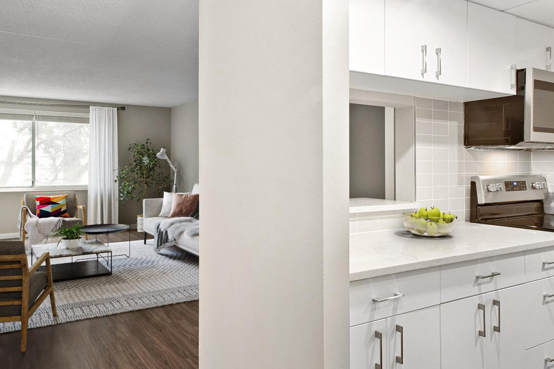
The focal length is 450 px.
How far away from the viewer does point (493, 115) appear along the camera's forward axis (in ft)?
9.80

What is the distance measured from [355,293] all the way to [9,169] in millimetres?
7478

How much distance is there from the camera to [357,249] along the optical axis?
6.87 ft

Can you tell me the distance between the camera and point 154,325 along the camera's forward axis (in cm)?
362

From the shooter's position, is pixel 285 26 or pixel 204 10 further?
pixel 204 10

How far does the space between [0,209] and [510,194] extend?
740cm

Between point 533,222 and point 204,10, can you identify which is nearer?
point 204,10

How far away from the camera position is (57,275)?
16.0 ft

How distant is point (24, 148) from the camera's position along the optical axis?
7450mm

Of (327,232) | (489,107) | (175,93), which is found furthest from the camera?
(175,93)

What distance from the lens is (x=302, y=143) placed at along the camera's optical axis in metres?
1.38

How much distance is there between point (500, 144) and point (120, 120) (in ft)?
22.7

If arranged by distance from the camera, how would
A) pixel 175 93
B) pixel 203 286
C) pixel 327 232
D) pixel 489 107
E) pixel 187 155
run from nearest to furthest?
pixel 327 232, pixel 203 286, pixel 489 107, pixel 175 93, pixel 187 155

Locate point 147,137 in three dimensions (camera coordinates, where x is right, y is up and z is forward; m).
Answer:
(-2.52, 0.91, 8.61)

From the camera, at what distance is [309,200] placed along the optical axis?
136 centimetres

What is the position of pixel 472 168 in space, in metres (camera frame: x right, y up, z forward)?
(1.31, 0.11, 3.16)

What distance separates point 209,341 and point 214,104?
1.02m

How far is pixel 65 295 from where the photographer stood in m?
4.30

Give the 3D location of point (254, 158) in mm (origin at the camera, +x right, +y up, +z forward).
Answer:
(-83, 97, 1628)

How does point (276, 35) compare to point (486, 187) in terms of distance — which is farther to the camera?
point (486, 187)

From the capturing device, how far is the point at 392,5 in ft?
7.41

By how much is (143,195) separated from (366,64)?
7082 millimetres

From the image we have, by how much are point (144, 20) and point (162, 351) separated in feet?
8.01
